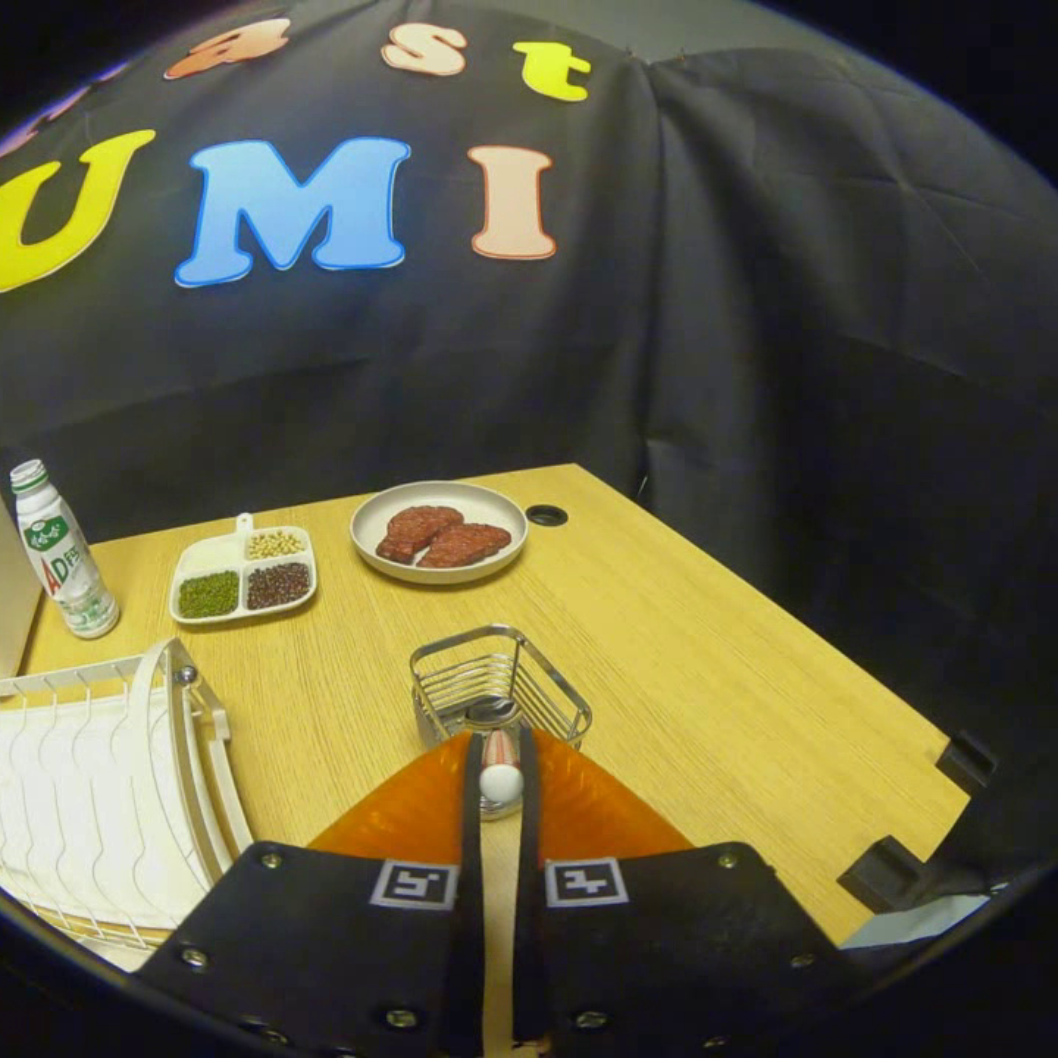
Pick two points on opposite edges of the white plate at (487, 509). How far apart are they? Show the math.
Physical span ~ 19.1 cm
Opposite edges: (351, 532), (526, 532)
Span in the image = 526 - 351 = 175 px
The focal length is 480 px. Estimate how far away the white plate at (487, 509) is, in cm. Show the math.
Depth = focal length * physical span / span in the image = 480 * 19.1 / 175 = 52.4 cm
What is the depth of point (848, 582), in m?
0.70
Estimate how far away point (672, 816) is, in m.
0.23
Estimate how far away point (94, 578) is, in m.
0.31
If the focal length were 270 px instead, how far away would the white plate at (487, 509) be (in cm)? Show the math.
Depth = focal length * physical span / span in the image = 270 * 19.1 / 175 = 29.5 cm
